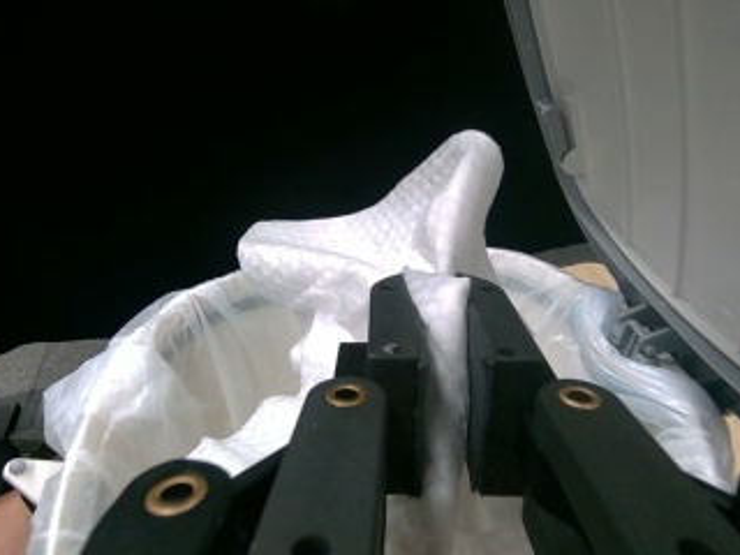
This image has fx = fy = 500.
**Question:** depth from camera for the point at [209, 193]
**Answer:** 102.6 cm.

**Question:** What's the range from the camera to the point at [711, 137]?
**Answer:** 13.0 cm.

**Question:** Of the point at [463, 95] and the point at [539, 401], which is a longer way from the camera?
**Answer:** The point at [463, 95].

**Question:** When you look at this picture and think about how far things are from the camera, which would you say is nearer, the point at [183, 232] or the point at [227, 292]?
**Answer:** The point at [227, 292].

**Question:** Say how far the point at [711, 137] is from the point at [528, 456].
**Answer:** 11.0 cm.

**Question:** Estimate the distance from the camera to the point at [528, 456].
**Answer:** 7.0 cm.

